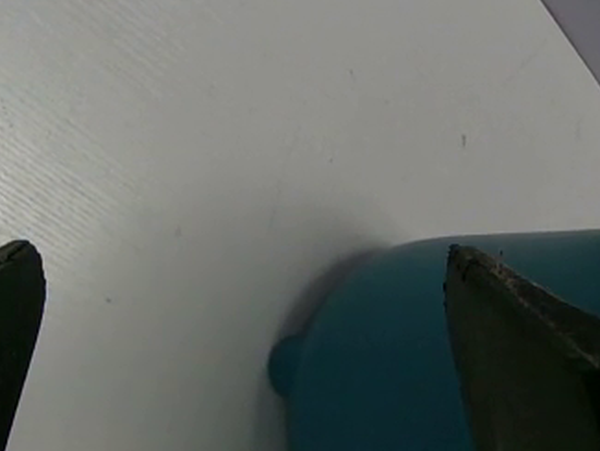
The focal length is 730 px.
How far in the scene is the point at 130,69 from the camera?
0.359m

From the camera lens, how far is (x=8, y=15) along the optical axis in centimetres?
31.7

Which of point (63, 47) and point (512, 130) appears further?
point (512, 130)

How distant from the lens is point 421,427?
1.076ft

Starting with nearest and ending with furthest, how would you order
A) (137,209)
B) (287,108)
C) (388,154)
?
(137,209), (287,108), (388,154)

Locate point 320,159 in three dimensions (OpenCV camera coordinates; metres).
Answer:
(0.012, -0.041, 0.448)

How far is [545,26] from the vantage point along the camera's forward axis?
628mm

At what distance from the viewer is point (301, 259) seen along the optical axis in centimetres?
43.8

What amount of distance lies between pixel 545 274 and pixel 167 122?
0.198 metres

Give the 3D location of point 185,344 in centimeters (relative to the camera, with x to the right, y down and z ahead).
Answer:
(-6.0, 6.2, 38.3)

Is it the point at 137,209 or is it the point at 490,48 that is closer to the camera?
the point at 137,209

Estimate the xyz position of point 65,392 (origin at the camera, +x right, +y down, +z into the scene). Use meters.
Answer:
(-0.110, 0.078, 0.339)

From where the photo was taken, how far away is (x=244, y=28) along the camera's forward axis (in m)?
0.407

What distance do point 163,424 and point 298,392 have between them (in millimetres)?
76

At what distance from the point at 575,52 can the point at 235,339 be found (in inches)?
17.45

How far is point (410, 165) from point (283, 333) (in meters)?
0.156

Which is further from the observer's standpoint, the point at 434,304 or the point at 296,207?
the point at 296,207

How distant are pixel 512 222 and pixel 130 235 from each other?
0.344 metres

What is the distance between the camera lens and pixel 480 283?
0.126 metres

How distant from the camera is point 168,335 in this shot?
14.82 inches

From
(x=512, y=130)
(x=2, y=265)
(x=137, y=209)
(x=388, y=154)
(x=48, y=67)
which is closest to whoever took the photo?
(x=2, y=265)

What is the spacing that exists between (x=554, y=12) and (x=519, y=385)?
23.35 inches

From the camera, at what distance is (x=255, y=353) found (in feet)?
1.360
